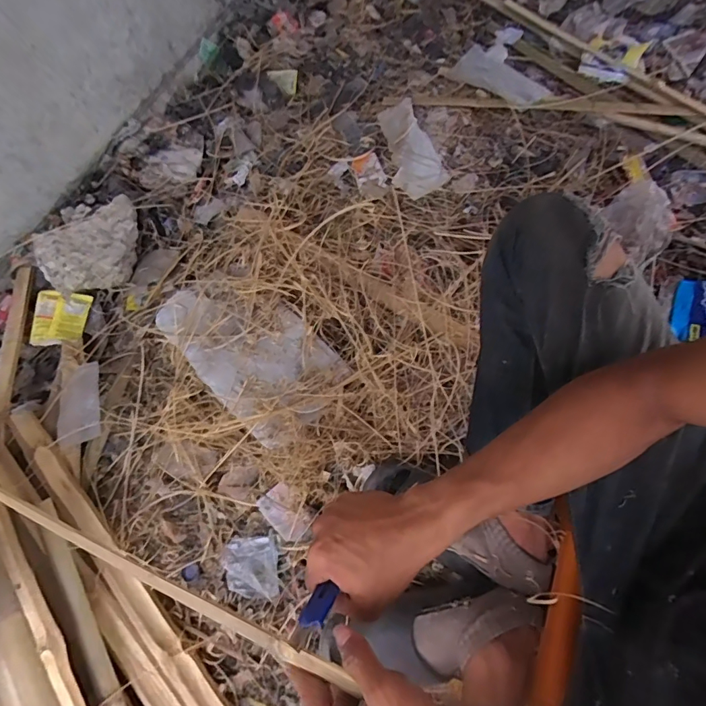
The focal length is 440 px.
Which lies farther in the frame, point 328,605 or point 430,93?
point 430,93

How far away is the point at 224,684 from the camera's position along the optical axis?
63.4 cm

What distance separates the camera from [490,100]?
1.001m

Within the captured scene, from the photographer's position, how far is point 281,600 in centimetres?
68.7

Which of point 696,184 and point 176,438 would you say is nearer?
point 176,438

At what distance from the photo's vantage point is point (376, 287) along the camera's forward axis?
0.812 m

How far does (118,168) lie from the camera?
3.367 feet

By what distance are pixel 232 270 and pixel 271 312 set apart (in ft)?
0.542

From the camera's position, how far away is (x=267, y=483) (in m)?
0.730

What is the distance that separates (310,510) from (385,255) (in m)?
0.501

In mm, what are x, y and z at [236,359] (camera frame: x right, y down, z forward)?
(-203, 11, 756)

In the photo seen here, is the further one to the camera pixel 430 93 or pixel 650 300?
pixel 430 93

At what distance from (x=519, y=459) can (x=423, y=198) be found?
2.296ft

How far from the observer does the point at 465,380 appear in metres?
0.755

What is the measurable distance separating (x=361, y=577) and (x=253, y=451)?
42.1cm

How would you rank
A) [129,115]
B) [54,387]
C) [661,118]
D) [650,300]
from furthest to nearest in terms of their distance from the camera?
[129,115], [661,118], [54,387], [650,300]

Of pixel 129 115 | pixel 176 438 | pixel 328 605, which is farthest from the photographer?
pixel 129 115

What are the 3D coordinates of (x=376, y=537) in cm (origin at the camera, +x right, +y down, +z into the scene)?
(1.9, 15.4, 36.3)

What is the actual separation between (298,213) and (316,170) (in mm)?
196

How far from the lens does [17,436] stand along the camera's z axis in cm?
76.4

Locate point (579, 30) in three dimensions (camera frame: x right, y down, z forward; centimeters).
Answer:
(55.6, -79.1, 106.7)

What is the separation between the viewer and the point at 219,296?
2.610 feet

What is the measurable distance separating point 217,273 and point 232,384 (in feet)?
0.812
